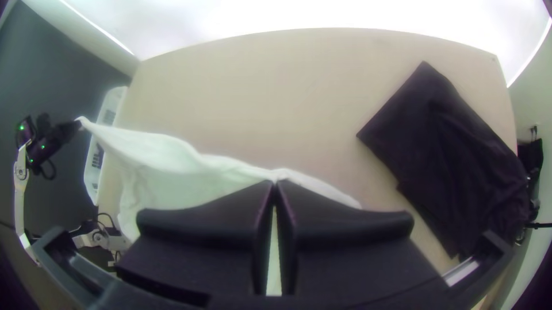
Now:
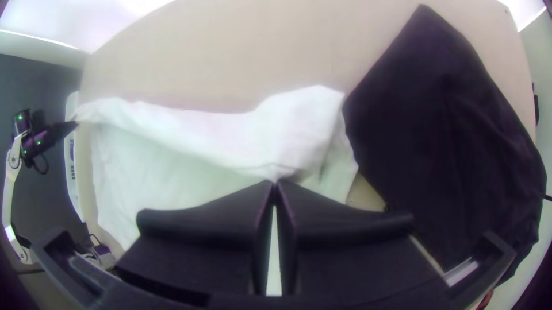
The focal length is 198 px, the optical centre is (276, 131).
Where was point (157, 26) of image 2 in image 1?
[234, 51]
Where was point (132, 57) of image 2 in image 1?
[205, 69]
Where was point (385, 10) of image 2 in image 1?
[400, 65]
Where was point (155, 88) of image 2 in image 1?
[230, 96]
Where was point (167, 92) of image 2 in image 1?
[241, 100]
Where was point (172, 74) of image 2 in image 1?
[248, 89]
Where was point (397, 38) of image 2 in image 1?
[405, 82]
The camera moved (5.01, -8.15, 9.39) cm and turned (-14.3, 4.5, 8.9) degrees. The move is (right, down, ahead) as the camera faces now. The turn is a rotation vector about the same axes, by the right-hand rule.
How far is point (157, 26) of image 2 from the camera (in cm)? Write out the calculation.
Match in image 1: (234, 51)
Lens distortion: too large to triangulate
Estimated depth ≈ 28.6 cm
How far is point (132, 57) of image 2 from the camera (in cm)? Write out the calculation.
Match in image 1: (205, 69)
Lens distortion: too large to triangulate
Estimated depth ≈ 30.8 cm
